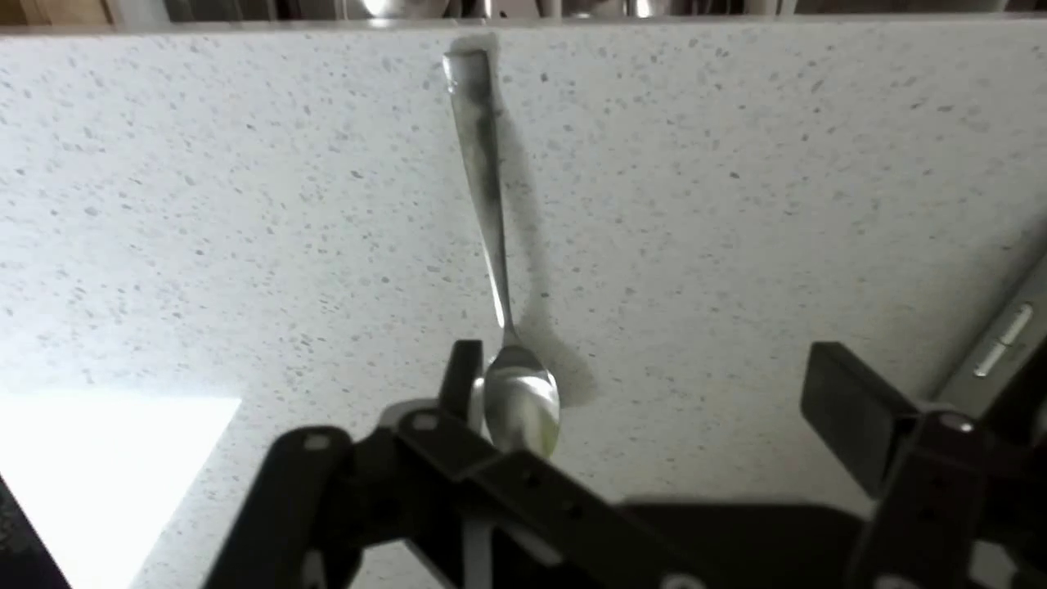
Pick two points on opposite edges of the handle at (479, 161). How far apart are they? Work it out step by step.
Real size ≈ 13.2 cm
Opposite edges: (463, 51), (508, 343)
Apparent size = √((508 - 463)² + (343 - 51)²) = 295 px
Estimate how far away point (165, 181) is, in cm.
25.6
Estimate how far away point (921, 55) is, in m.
0.236
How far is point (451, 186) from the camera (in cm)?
25.9
